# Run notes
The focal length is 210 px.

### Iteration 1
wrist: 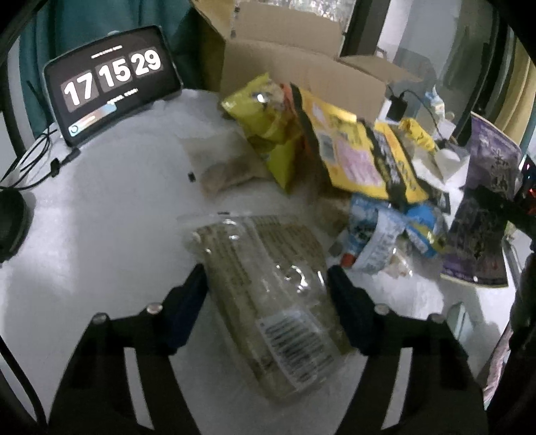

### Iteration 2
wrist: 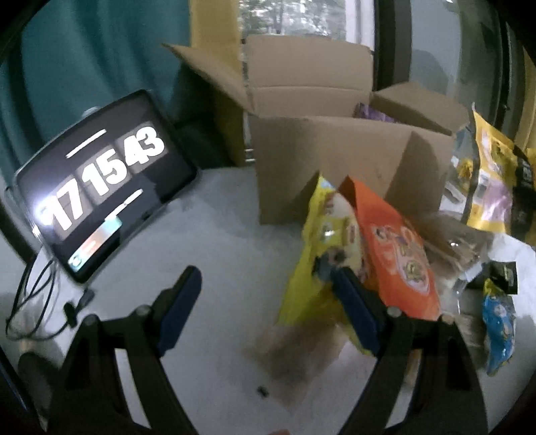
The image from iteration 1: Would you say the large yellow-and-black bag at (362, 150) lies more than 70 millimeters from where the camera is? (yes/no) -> yes
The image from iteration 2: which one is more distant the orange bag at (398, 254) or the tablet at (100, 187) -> the tablet
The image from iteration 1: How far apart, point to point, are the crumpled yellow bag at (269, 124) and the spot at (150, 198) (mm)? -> ~131 millimeters
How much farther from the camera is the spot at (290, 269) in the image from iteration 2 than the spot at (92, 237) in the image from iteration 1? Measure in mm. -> 67 millimeters
